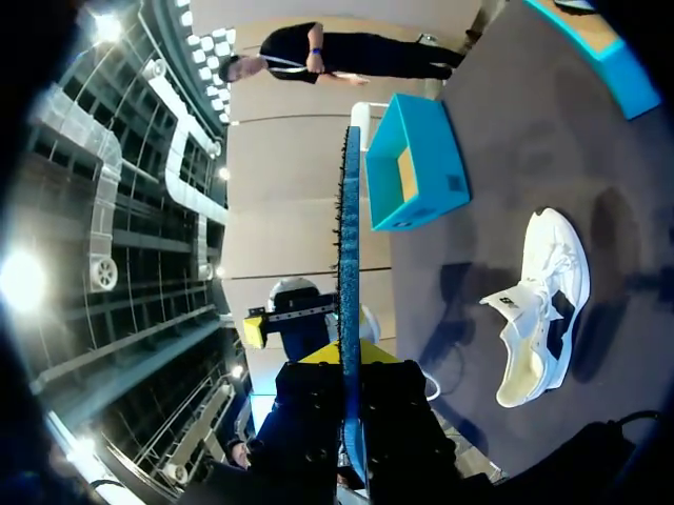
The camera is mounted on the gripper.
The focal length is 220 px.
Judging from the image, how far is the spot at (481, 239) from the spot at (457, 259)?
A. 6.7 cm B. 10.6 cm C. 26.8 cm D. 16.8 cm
B. 10.6 cm

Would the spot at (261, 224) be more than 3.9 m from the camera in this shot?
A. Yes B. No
B. No

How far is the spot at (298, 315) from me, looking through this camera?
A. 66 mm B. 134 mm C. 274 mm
C. 274 mm

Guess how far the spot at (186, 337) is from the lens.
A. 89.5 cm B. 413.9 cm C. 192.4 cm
B. 413.9 cm

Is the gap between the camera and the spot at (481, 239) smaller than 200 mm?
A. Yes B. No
B. No

